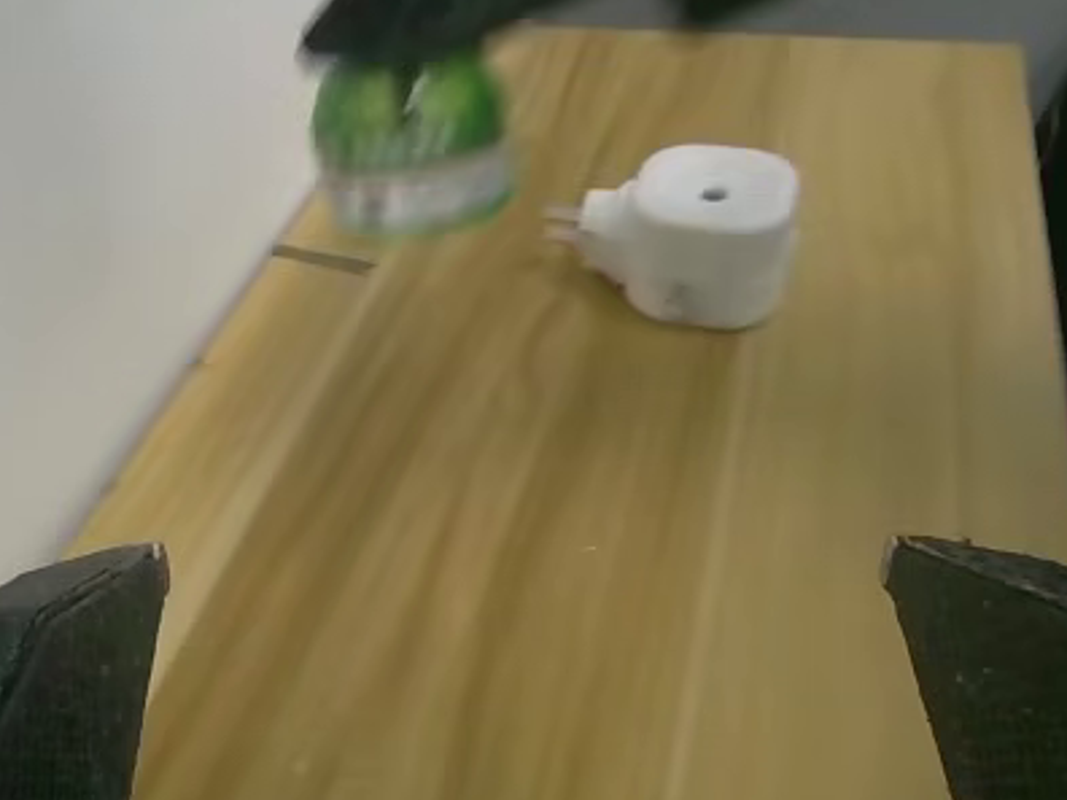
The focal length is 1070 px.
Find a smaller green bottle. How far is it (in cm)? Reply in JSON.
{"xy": [410, 144], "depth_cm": 22.5}
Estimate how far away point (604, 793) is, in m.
0.252
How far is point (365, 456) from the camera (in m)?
0.344
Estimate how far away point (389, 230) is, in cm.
23.6
